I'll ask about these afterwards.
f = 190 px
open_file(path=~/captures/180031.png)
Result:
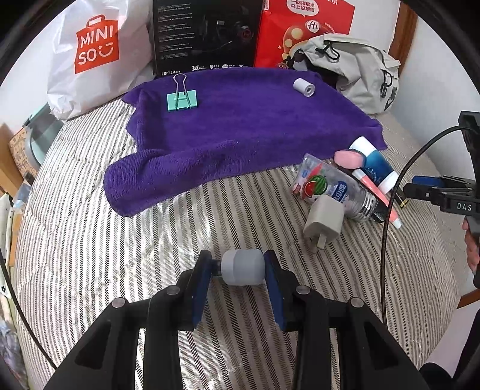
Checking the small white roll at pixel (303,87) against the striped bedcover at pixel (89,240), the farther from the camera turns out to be the small white roll.
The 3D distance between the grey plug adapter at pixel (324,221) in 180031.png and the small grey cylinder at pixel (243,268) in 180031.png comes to 7.0 centimeters.
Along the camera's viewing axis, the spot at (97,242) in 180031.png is 12.7 centimeters out.
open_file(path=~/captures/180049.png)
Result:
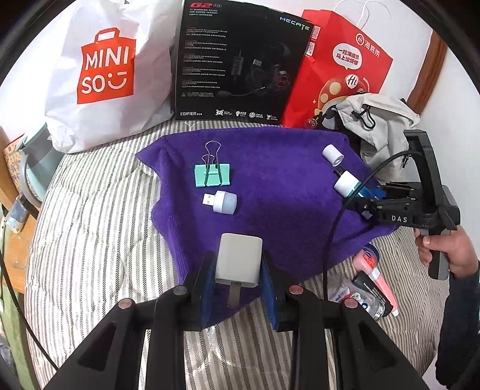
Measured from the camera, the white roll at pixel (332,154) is 28.4 centimeters away.
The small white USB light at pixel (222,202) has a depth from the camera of 18.5 centimeters.
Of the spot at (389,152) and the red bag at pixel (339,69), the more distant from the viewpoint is the spot at (389,152).
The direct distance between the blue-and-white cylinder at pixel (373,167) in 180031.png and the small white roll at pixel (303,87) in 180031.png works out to 20.0 centimeters.
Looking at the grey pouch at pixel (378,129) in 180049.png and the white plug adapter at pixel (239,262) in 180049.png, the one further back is the grey pouch.
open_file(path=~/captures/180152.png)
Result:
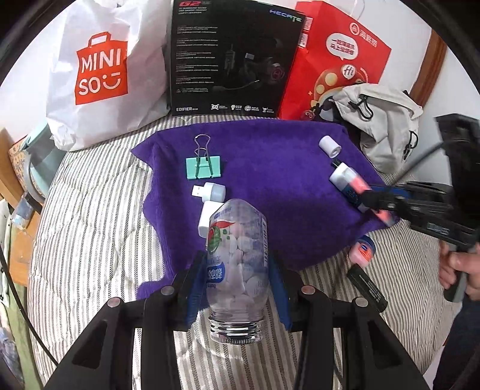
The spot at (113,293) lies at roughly 14.0 centimeters from the camera.
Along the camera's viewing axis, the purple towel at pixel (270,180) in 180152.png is 23.7 centimeters out.
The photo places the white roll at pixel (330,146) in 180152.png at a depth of 27.5 centimeters.
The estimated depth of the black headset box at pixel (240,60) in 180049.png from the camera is 22.5 centimeters.
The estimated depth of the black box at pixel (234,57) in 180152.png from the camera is 22.5 centimeters.
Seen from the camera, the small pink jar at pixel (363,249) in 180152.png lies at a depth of 18.2 centimeters.
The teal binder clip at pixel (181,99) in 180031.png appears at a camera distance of 21.4 centimeters.
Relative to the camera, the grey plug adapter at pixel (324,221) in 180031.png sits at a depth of 12.6 centimeters.
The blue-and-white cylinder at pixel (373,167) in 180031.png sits 17.2 centimeters from the camera.
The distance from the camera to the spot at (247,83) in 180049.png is 26.4 centimeters.
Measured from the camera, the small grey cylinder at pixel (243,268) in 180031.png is 10.3 centimeters away.
